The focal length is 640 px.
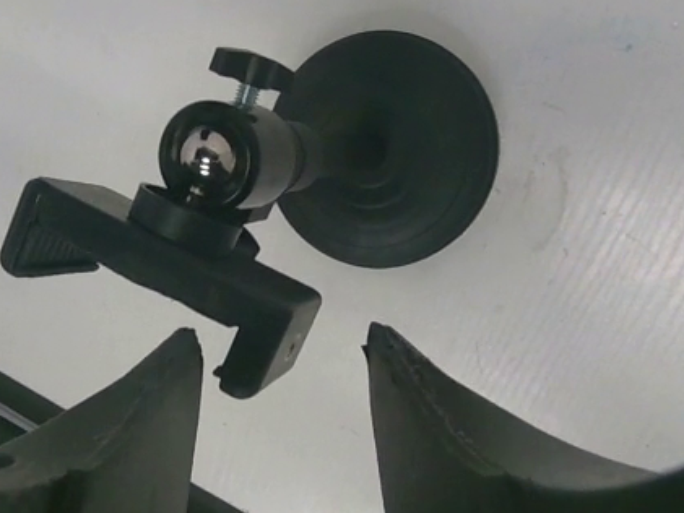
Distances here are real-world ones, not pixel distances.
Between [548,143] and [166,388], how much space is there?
0.23 meters

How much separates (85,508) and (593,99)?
0.28m

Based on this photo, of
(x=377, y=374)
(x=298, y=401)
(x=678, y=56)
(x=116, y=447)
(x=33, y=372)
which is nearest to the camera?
(x=116, y=447)

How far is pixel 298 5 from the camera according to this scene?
1.028 feet

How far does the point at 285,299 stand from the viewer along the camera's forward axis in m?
0.14

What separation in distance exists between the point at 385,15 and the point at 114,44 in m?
0.15

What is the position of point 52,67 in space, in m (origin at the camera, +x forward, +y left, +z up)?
(0.358, 0.169, 0.111)

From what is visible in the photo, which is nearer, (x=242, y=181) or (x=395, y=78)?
(x=242, y=181)

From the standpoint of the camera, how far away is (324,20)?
0.31 meters

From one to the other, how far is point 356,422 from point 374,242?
0.10 metres

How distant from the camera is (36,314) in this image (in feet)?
1.27

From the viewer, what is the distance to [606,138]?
0.28 m

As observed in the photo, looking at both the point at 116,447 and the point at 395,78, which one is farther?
the point at 395,78

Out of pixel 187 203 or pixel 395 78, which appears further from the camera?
pixel 395 78

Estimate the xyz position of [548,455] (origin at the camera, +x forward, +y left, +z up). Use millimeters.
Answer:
(75, -24, -23)

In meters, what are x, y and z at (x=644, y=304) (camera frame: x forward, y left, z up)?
(0.291, -0.133, -0.021)

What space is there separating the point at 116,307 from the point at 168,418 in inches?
11.26

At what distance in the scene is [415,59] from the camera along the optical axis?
11.50 inches

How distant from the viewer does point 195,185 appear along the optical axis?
14.3cm

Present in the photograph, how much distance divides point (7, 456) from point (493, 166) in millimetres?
255

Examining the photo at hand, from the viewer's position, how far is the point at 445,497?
7.6 cm

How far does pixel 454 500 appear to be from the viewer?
0.07 metres

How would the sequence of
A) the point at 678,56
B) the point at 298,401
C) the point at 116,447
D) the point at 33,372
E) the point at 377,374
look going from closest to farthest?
the point at 116,447
the point at 377,374
the point at 678,56
the point at 298,401
the point at 33,372
